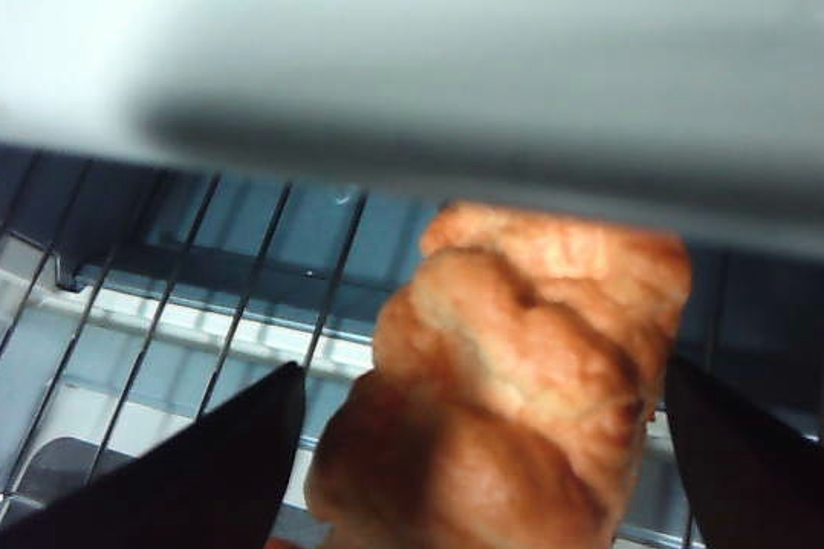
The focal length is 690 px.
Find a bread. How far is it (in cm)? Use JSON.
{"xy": [476, 462], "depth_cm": 9.0}
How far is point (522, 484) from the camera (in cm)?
8.9
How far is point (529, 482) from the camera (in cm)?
9.0
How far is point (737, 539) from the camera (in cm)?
9.5
